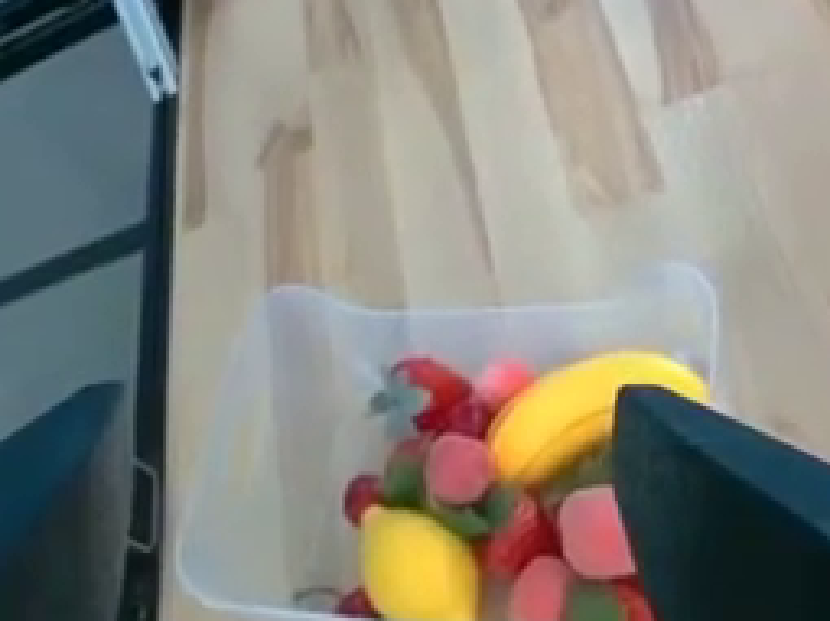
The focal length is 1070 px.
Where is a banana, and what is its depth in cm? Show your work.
Pixel: (548, 430)
Opposite edges: (493, 453), (677, 363)
Size in the image = √((677 − 493)² + (453 − 363)²) = 205 px
Real size ≈ 7.8 cm
Distance from the camera = focal length × real size / size in the image = 1070 × 7.8 / 205 = 40.7 cm
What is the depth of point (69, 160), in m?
2.265
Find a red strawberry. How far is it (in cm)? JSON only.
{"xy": [424, 388], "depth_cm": 44.6}
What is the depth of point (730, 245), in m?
0.456
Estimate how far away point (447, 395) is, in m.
0.446
